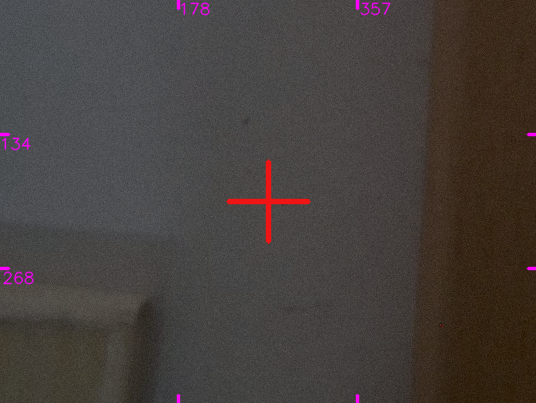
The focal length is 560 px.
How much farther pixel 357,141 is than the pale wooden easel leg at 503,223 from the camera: three centimetres.
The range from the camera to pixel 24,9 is nine centimetres.
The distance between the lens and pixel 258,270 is nine centimetres.
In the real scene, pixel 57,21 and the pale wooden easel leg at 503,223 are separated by seven centimetres, point to point.
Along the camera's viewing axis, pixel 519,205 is six centimetres out.
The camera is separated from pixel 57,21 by nine centimetres.
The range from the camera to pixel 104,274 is nine centimetres.
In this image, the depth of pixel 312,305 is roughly nine centimetres.
